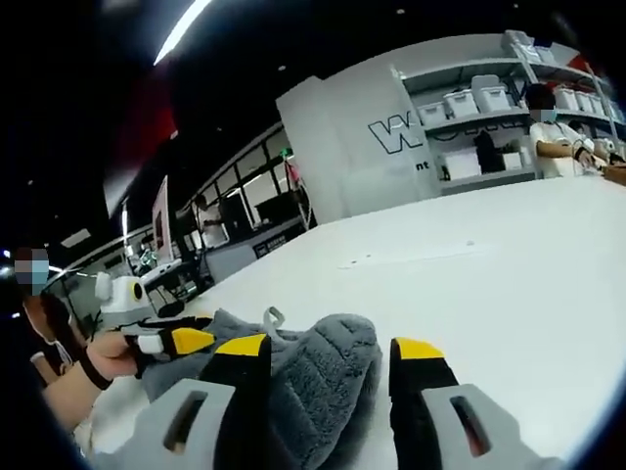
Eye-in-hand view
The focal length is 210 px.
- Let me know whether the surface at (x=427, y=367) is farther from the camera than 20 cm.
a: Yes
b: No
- b
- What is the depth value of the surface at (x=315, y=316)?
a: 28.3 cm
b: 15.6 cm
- a
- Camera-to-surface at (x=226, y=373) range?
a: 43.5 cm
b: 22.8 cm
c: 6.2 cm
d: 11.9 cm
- c
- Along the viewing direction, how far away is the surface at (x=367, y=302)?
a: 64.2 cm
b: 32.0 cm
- b
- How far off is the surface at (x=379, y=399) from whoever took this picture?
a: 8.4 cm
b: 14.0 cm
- b
